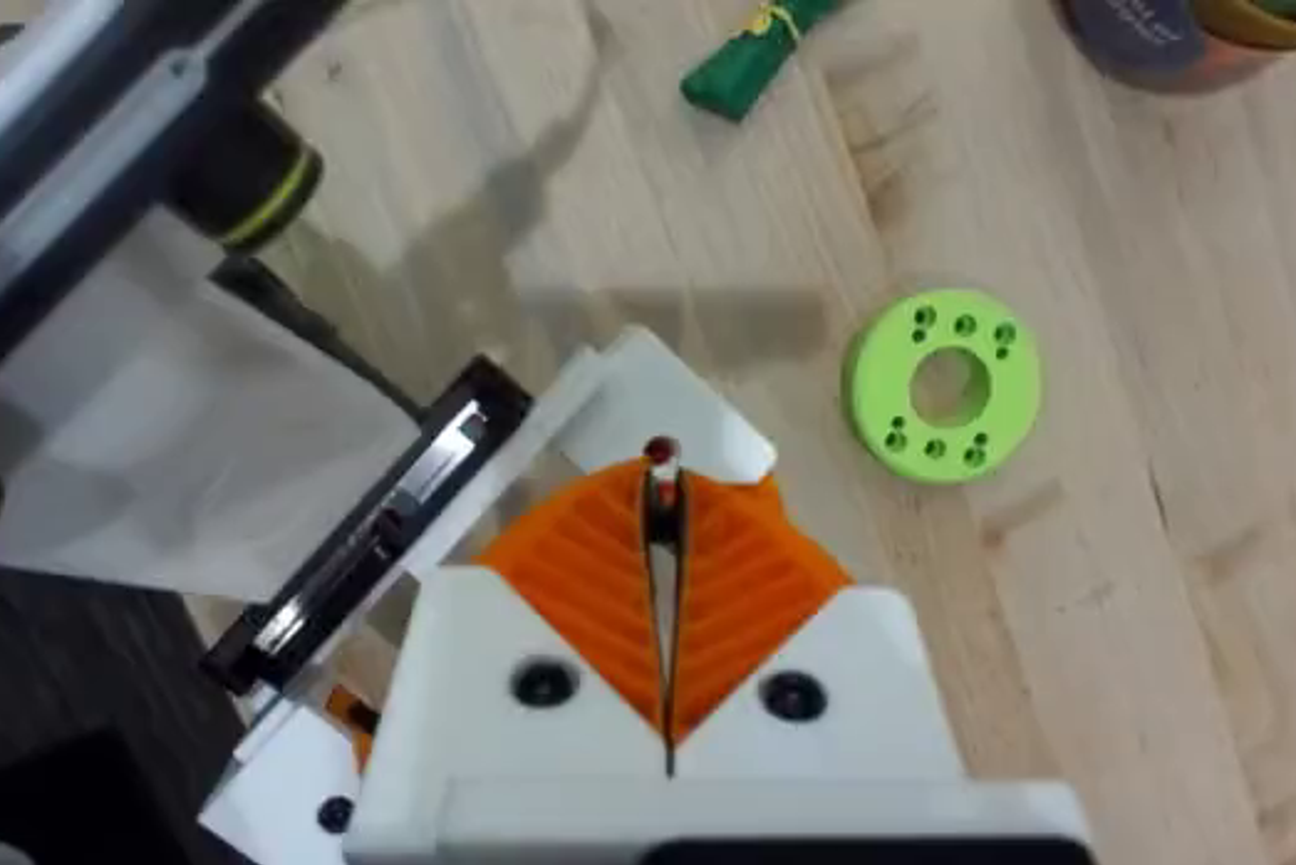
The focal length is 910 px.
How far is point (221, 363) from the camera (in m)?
0.159
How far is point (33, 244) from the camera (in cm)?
10.7
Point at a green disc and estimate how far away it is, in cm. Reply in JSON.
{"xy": [945, 442], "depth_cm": 41.3}
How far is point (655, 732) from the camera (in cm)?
12.8
